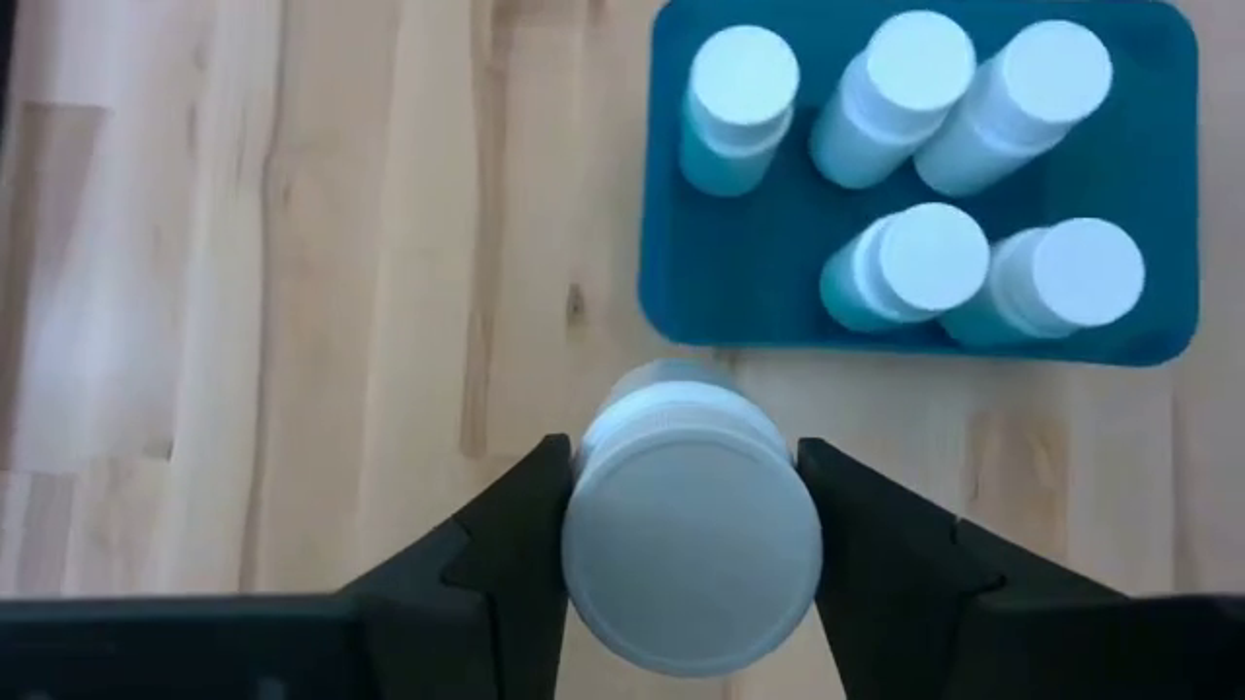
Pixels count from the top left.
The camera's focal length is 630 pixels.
(1) Which way would you flick the bottle at 1039,88, right or left from the camera's view, to widen its gap to the cap at 746,67?
Solution: right
(2) If the bottle at 1039,88 slid steadily rightward across the picture while the cap at 746,67 stayed put, would their side-to-side gap shrink at first?
Solution: no
